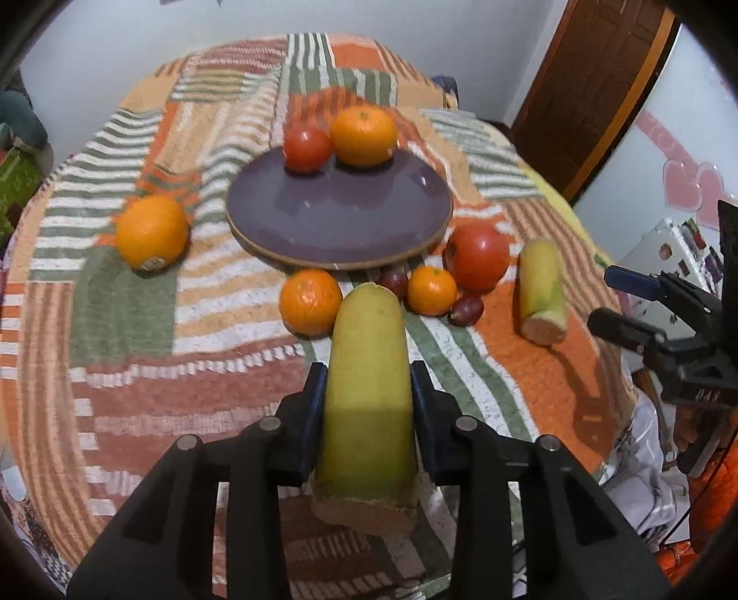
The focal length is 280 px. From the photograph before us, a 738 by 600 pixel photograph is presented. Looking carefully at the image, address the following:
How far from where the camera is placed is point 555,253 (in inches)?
7.89

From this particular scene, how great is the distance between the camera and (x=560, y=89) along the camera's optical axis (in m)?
1.200

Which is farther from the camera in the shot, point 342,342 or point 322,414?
point 342,342

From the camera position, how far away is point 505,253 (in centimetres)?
19.0

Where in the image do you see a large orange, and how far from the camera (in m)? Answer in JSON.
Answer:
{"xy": [152, 230], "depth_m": 0.158}

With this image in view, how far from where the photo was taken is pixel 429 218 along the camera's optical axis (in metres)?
0.218

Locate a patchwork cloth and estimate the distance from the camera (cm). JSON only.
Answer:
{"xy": [139, 332], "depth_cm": 14.1}

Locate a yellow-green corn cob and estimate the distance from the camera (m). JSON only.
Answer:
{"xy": [369, 393], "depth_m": 0.095}

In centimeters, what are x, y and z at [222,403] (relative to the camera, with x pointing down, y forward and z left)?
(5.8, 13.2, 8.0)

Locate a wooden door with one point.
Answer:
(586,83)

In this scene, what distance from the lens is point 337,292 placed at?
0.531 ft

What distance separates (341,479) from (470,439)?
0.128 feet

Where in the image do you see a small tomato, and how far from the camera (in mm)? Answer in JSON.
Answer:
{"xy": [307, 148], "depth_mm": 231}

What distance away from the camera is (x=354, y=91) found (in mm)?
374

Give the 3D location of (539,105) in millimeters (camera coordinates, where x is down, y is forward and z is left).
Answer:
(-1388, 1414, -1222)

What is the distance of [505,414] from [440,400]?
7.4 cm

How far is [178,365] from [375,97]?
0.485 meters

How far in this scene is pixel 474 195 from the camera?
0.952ft

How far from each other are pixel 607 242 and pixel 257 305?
4.588ft

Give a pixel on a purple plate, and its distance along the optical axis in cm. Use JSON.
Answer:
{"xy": [338, 216], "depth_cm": 22.3}

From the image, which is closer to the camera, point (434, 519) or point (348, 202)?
point (434, 519)

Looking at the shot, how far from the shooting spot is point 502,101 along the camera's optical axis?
1596 mm

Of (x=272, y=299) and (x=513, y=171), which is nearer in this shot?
(x=272, y=299)
